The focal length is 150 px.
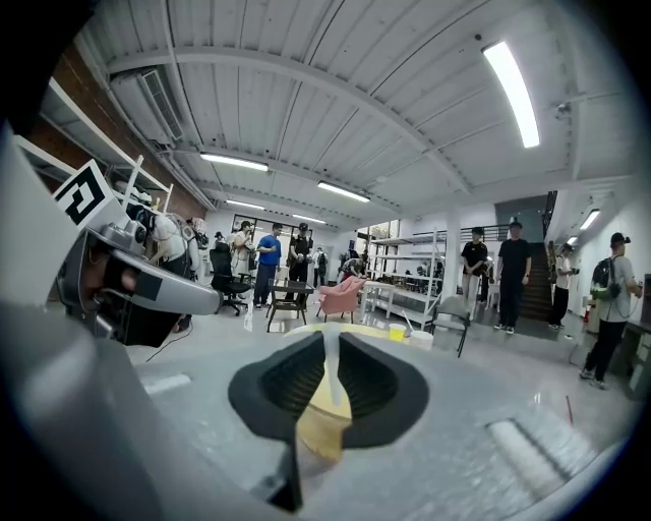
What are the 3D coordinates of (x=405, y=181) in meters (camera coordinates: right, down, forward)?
(1.593, -1.579, 2.872)

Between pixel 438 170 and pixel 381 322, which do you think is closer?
pixel 438 170

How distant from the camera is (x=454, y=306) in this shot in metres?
1.879

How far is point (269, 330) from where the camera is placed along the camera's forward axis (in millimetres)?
1939

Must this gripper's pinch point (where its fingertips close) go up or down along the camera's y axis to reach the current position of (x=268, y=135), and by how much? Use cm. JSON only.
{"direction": "up", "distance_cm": 202.9}

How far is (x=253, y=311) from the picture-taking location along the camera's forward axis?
2574 mm

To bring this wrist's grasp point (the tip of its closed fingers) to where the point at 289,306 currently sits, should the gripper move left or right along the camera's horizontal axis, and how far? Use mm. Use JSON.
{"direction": "left", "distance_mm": 574}

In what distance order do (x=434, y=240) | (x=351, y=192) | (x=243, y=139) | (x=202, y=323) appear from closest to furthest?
1. (x=202, y=323)
2. (x=243, y=139)
3. (x=434, y=240)
4. (x=351, y=192)

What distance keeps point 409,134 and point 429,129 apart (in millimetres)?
371

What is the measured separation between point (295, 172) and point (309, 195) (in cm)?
146.3

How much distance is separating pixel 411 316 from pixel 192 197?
7.126m

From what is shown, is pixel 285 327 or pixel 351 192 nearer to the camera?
pixel 285 327

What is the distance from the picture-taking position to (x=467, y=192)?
230.6cm

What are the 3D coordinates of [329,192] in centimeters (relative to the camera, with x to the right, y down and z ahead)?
(-0.9, -172.5, 398.3)

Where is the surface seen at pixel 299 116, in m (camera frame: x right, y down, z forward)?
(-0.406, -1.910, 1.657)

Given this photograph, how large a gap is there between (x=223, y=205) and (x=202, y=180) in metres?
1.430

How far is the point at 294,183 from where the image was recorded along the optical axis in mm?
3660

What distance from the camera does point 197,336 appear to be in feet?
4.577

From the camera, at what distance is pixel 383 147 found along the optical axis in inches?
80.57

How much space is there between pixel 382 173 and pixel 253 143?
249.5 cm

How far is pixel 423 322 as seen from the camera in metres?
2.558

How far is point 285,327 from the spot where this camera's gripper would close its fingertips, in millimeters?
2429

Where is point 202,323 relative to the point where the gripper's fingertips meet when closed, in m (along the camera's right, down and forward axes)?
(-1.756, 0.872, 1.599)

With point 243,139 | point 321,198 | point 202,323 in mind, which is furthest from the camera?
point 321,198

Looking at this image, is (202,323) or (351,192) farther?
(351,192)

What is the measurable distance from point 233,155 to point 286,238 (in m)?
3.530

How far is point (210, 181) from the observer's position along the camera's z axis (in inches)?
142.96
